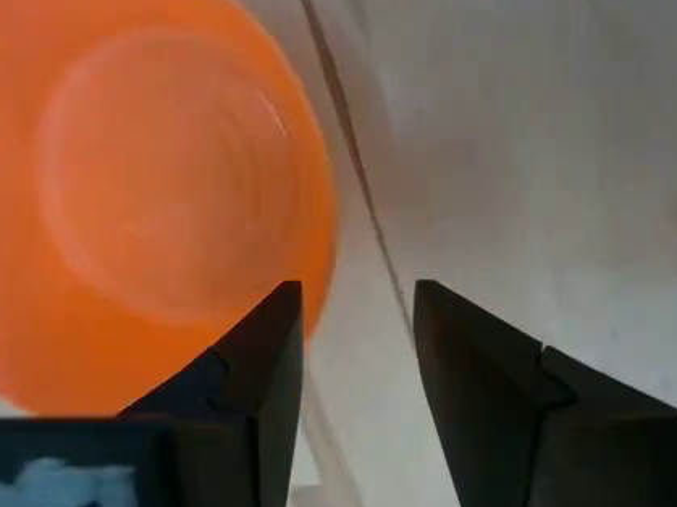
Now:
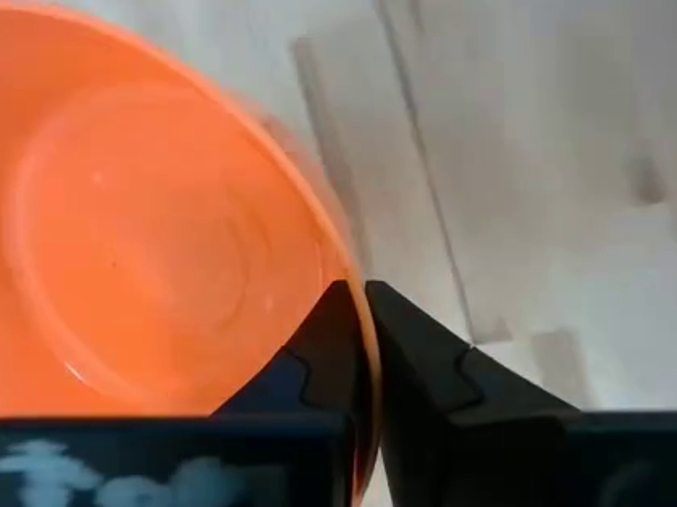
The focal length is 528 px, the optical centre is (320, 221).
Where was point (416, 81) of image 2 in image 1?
[355, 92]
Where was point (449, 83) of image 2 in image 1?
[407, 95]
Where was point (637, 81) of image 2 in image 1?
out of view
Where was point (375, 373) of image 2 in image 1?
on the gripper
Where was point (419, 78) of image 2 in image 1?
[360, 87]
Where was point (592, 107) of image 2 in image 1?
[626, 131]
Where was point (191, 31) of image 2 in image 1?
hidden
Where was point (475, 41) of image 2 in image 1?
[446, 28]
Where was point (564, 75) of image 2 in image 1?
[585, 81]
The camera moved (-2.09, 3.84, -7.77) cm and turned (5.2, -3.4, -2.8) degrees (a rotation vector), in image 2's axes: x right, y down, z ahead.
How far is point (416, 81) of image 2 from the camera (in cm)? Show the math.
In image 1: (355, 92)
Lens distortion: small
Without the rotation = (355, 92) rotated by (-5.2, 3.4, 2.8) degrees = (391, 144)
Shift in y = 144 - 81 = 63 px
Pixels from centre = 144 - 221 = -77 px
Depth = (focal length · move down - pixels from centre · move ahead) / shift = (528 · 3.84 - (-77) · (-7.77)) / 63 = (2027.52 - 598.29) / 63 = 1429.23 / 63 = 22.7 cm
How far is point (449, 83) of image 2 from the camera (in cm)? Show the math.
In image 1: (407, 95)
Lens distortion: small
Without the rotation = (407, 95) rotated by (-5.2, 3.4, 2.8) degrees = (443, 149)
Shift in y = 149 - 83 = 66 px
Pixels from centre = 149 - 221 = -72 px
Depth = (focal length · move down - pixels from centre · move ahead) / shift = (528 · 3.84 - (-72) · (-7.77)) / 66 = (2027.52 - 559.44) / 66 = 1468.08 / 66 = 22.2 cm
